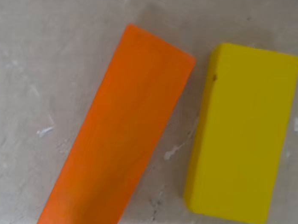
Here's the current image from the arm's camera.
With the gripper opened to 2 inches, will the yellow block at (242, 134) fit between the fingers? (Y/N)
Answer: Y
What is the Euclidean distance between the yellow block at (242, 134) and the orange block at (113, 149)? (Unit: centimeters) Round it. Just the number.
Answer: 5
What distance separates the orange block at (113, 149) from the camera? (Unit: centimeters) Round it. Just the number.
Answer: 11
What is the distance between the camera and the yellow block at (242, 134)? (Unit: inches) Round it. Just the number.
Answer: 4
